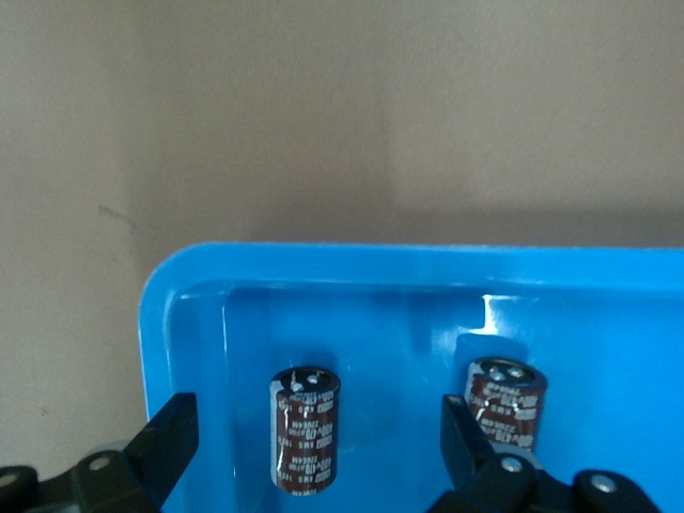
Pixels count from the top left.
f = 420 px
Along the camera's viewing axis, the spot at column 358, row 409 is 194 mm out.
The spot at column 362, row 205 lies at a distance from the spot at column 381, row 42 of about 65 mm.
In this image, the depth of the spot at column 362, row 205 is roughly 177 mm.
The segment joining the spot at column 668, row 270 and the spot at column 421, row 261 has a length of 80 mm.
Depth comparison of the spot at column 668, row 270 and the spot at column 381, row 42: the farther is the spot at column 381, row 42.
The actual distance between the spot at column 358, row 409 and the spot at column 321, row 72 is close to 150 mm.
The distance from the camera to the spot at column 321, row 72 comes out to 169 mm.
